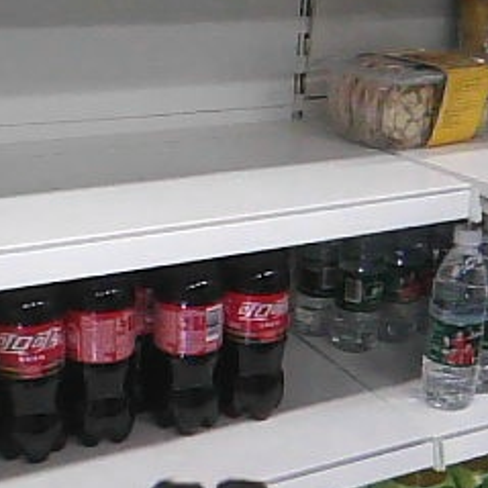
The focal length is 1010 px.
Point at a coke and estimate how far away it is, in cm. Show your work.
Pixel: (250, 376)
Edge pixels: (225, 331), (286, 335)
Apparent size = √((286 - 225)² + (335 - 331)²) = 61 px
Physical size ≈ 7.0 cm
Depth = focal length × physical size / apparent size = 1010 × 7.0 / 61 = 115.9 cm
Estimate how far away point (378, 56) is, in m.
1.189
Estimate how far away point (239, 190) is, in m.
0.990
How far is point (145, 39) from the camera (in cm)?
117.0
